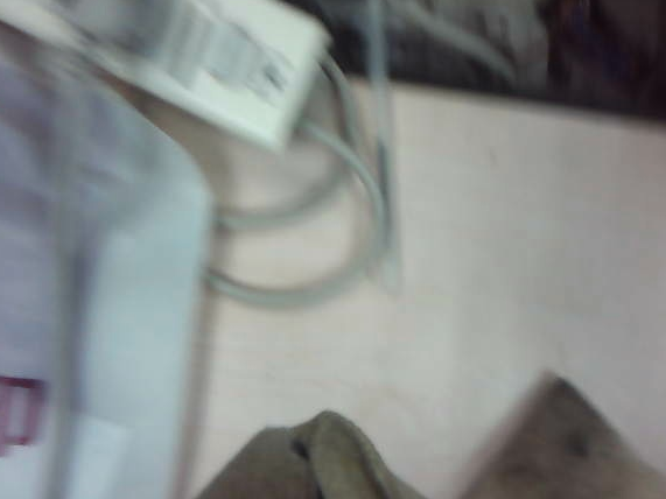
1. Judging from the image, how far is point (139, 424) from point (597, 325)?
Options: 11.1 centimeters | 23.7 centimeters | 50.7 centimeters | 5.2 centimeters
23.7 centimeters
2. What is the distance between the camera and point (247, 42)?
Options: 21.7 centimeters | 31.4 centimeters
21.7 centimeters
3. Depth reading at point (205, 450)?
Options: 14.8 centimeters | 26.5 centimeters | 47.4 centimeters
26.5 centimeters
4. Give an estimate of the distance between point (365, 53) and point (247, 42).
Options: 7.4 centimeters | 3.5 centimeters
7.4 centimeters
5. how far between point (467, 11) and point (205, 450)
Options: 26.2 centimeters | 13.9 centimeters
26.2 centimeters
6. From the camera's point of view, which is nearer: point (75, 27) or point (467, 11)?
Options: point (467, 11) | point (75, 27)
point (75, 27)
